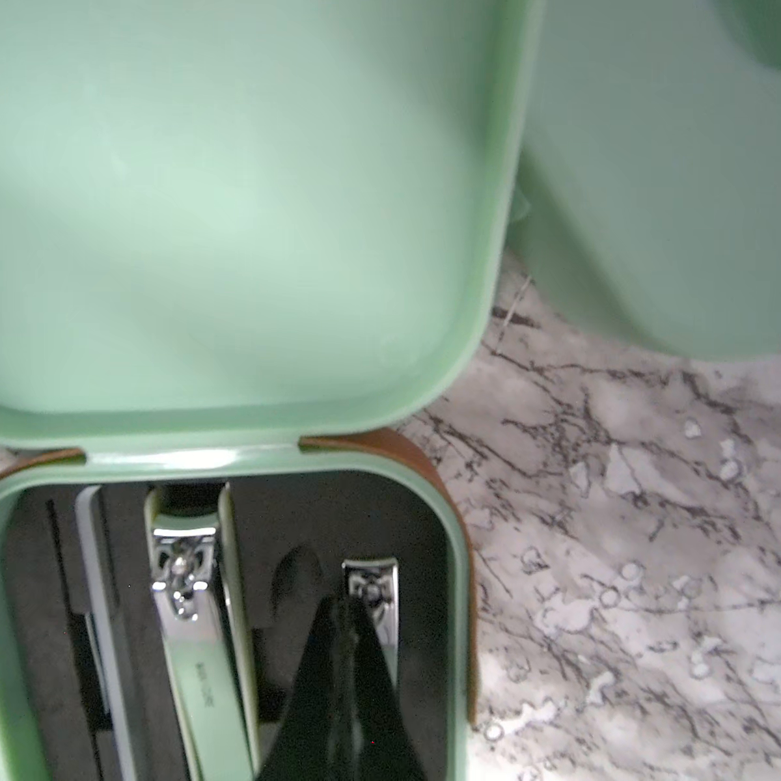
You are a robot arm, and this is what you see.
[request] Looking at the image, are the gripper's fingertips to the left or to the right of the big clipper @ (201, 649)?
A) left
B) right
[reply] B
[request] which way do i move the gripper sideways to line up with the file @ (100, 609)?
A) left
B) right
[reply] A
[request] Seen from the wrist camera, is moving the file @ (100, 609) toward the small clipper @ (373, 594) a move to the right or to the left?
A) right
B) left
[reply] A
